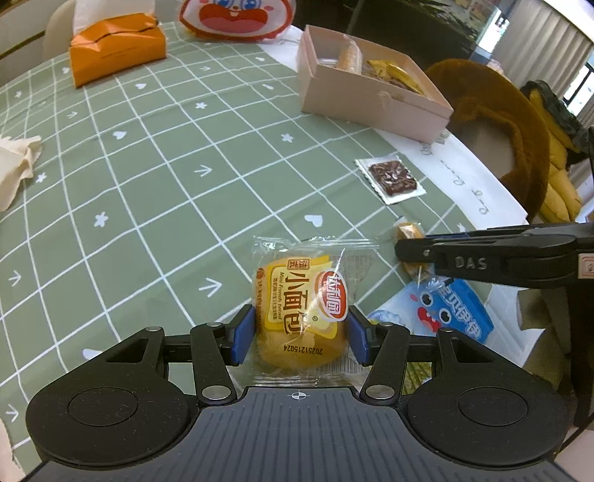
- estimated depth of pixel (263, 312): 0.137 m
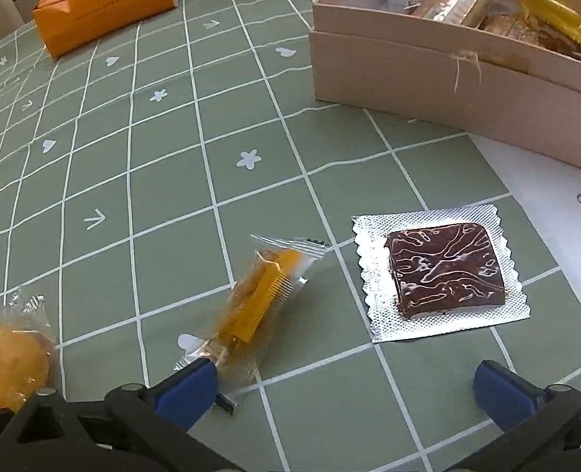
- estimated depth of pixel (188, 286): 0.179 m
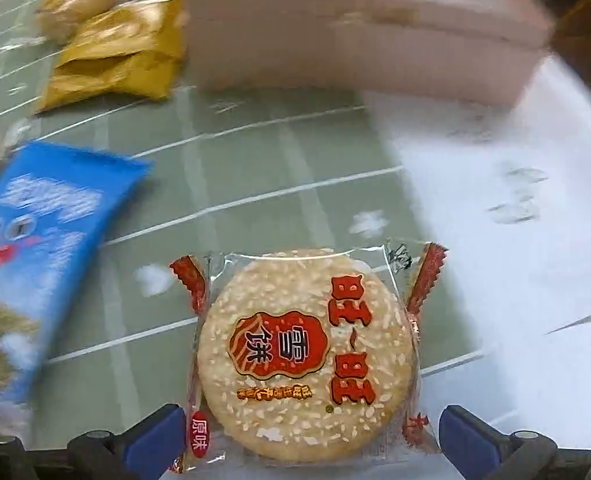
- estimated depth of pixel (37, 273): 0.166 m
